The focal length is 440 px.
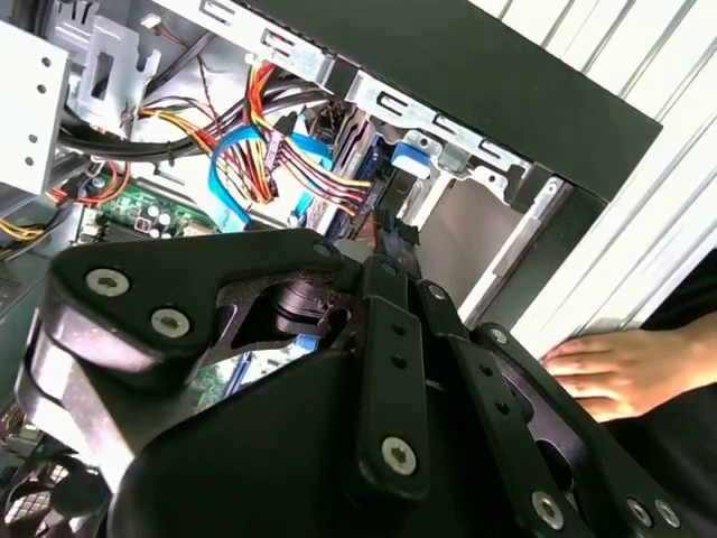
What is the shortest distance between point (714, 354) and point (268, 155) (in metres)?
0.477

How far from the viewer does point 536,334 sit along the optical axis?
17.83 inches

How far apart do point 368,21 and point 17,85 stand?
13.3cm

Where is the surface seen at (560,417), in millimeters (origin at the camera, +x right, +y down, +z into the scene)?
(46, 34, 99)

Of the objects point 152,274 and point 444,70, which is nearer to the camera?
point 152,274

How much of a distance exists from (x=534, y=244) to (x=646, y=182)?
0.257m

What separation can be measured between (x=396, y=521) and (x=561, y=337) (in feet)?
1.471

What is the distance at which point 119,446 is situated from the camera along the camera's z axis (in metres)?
0.062

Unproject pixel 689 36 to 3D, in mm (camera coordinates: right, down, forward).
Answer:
(249, -172, 329)

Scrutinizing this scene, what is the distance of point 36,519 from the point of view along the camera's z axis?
33.2cm

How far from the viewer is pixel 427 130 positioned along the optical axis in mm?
179

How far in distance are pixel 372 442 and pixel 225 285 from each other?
0.135 ft

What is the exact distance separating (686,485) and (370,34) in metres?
0.666

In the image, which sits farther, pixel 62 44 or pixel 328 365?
pixel 62 44

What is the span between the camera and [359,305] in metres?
0.105

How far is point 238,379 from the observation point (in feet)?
1.395

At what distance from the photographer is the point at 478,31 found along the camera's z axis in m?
0.158

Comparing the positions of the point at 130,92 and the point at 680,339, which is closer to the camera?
the point at 130,92

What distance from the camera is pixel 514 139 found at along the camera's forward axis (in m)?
0.178

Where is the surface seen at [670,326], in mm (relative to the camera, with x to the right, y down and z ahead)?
(334, 64, 467)

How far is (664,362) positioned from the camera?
0.430 m

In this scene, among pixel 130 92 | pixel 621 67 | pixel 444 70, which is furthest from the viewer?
pixel 621 67

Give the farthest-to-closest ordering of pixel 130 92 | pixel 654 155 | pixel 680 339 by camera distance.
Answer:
pixel 680 339 → pixel 654 155 → pixel 130 92
